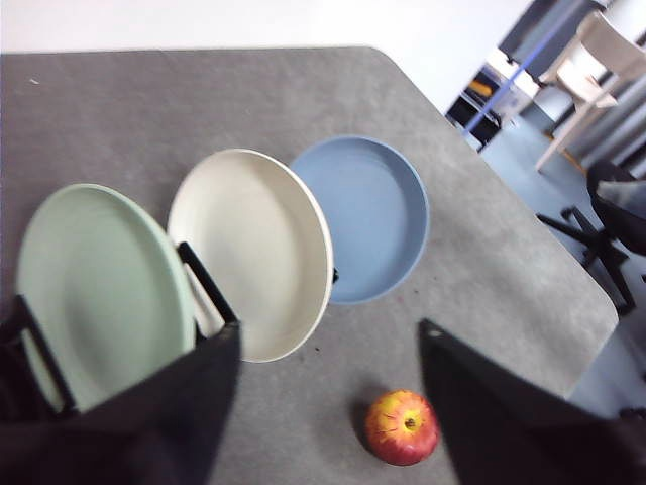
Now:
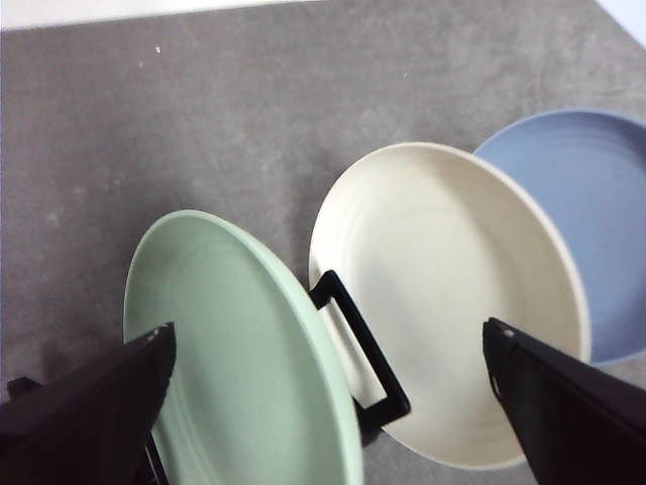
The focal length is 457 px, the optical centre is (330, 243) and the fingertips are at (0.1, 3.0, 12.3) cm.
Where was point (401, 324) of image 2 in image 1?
[236, 277]
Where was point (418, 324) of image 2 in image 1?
[247, 276]
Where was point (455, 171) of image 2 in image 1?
[264, 169]
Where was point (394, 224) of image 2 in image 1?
[228, 207]
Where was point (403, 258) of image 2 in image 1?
[235, 230]
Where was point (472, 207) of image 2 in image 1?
[277, 194]
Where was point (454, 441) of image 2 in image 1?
[270, 348]
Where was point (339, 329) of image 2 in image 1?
[191, 285]
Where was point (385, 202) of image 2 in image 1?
[220, 192]
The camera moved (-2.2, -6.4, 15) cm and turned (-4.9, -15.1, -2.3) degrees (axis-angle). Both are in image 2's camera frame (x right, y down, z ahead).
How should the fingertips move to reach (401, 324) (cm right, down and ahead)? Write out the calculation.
In image 1: (236, 277)
Lens distortion: small
With the camera's turn undone = (236, 277) rotated by (4.9, 15.1, 2.3) degrees = (357, 236)
Disparity in y = 236 - 324 = -88 px
Pixels from centre = 236 - 243 = -7 px
Depth = (focal length * move down - pixels from centre * move ahead) / disparity = (457 * (-6.4) - (-7) * 15) / (-88) = (-2924.8 - (-105)) / (-88) = -2819.8 / (-88) = 32.0 cm
Right of the camera = (x - centre x) * depth / focal length = (401 - 330) * 32.0 / 457 = 5.0 cm
Down from the camera = (y - centre y) * depth / focal length = (324 - 243) * 32.0 / 457 = 5.7 cm
From the fingertips = (right, down, depth) - fingertips = (5.0, 5.7, 32.0) - (0.1, 3.0, 12.3) = (4.9, 2.7, 19.7) cm
Between the fingers? no
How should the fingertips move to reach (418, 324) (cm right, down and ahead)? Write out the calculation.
In image 1: (247, 276)
Lens distortion: small
With the camera's turn undone = (247, 276) rotated by (4.9, 15.1, 2.3) degrees = (368, 236)
Disparity in y = 236 - 324 = -88 px
Pixels from centre = 236 - 243 = -7 px
Depth = (focal length * move down - pixels from centre * move ahead) / disparity = (457 * (-6.4) - (-7) * 15) / (-88) = (-2924.8 - (-105)) / (-88) = -2819.8 / (-88) = 32.0 cm
Right of the camera = (x - centre x) * depth / focal length = (418 - 330) * 32.0 / 457 = 6.2 cm
Down from the camera = (y - centre y) * depth / focal length = (324 - 243) * 32.0 / 457 = 5.7 cm
From the fingertips = (right, down, depth) - fingertips = (6.2, 5.7, 32.0) - (0.1, 3.0, 12.3) = (6.1, 2.7, 19.7) cm
Between the fingers? no
